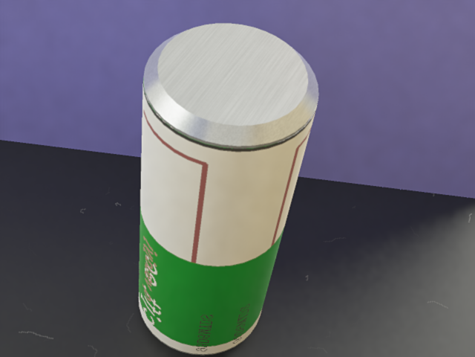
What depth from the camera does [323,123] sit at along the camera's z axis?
1.129 feet

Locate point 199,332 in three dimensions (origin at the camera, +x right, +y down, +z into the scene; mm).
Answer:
(-15, 60, 285)

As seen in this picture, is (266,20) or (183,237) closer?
(183,237)

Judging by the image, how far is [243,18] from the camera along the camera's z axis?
0.301 metres

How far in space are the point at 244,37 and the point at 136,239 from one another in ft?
0.457

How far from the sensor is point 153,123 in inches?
8.46

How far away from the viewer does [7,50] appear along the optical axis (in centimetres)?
32.3

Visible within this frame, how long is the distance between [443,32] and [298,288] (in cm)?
12.7

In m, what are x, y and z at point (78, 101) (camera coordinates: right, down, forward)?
(-0.075, -0.036, 0.343)

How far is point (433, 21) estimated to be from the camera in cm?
29.7

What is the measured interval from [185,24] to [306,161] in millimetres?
99

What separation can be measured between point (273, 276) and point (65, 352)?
97 mm

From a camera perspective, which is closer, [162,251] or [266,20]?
[162,251]

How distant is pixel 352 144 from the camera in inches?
13.92

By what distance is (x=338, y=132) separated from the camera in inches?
13.69

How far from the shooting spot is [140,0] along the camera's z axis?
11.73 inches

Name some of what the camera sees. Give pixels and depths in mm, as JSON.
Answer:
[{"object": "can", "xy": [217, 179], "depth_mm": 215}]

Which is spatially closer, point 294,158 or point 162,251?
point 294,158
